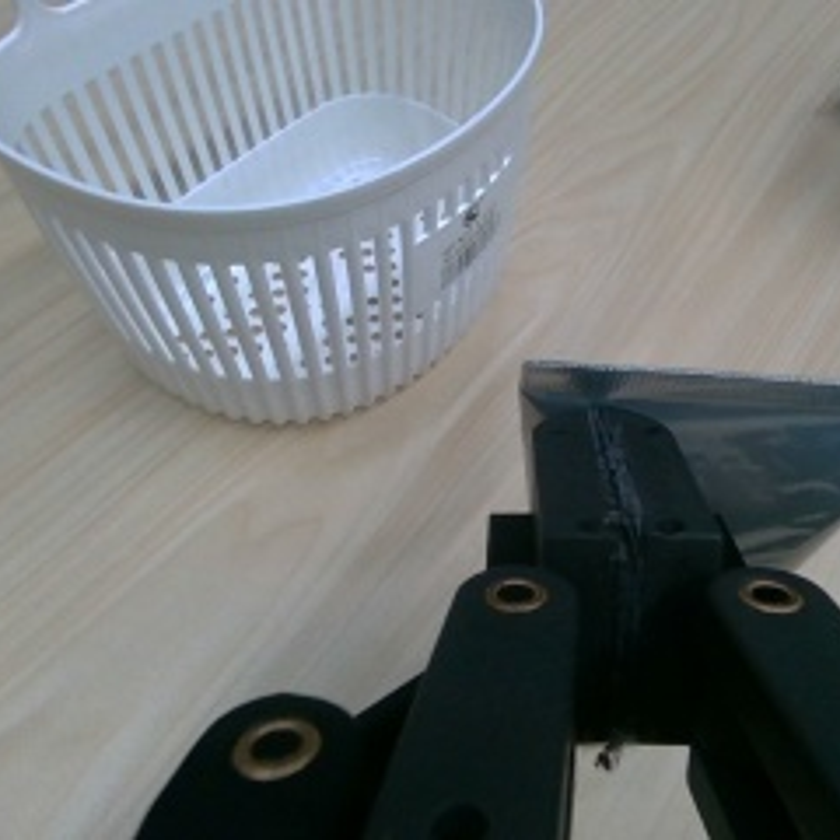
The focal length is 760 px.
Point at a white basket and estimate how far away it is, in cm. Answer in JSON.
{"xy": [257, 148], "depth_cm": 28.1}
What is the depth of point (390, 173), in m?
0.179
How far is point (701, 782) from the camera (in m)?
0.077
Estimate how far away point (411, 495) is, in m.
0.245
